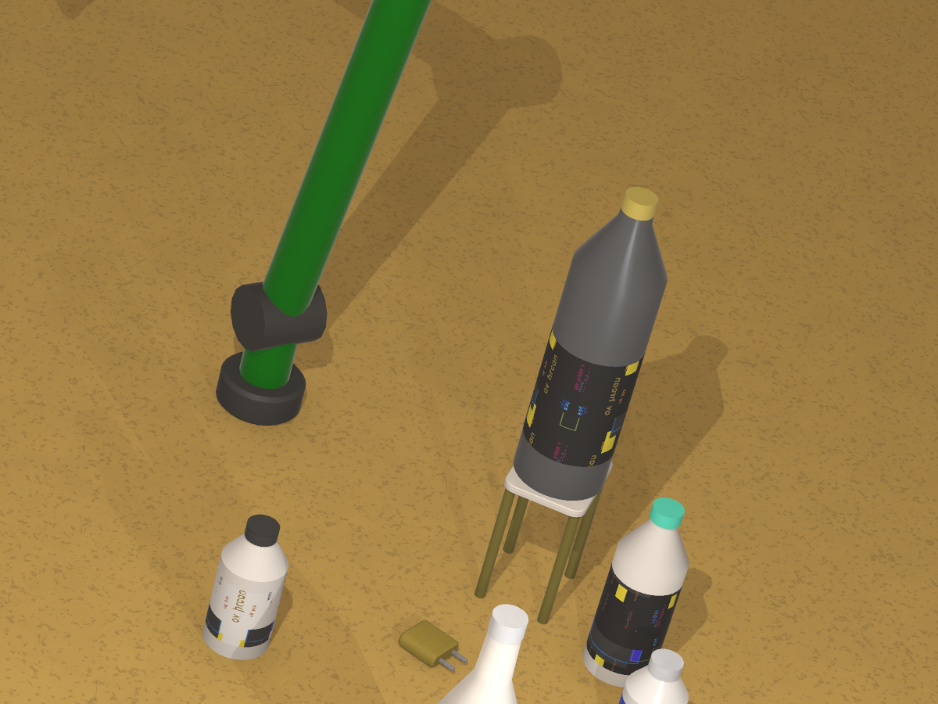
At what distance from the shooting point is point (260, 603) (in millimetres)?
3176

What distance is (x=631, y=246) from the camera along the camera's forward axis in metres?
3.150

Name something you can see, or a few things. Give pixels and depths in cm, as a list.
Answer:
- bottle [247, 591]: 316.6 cm

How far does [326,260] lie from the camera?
3.422 m

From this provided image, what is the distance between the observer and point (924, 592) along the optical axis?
11.603 ft

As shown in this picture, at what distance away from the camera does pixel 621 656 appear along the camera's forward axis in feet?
10.774

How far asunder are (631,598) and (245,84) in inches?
40.79

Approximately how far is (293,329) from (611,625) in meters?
0.449

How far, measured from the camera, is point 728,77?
4.318m

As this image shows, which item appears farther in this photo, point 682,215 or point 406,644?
point 682,215

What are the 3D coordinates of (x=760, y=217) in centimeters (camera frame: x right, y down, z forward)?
(33.5, -15.4, 406.1)

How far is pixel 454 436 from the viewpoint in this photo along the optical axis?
11.716ft

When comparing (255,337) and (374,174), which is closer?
(255,337)

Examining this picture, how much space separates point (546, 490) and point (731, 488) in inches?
15.01

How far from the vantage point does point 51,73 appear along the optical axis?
396.5cm

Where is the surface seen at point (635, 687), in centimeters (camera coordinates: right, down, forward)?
(14.9, 30.0, 316.3)

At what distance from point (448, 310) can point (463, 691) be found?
92.1 centimetres

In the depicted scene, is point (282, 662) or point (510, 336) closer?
point (282, 662)
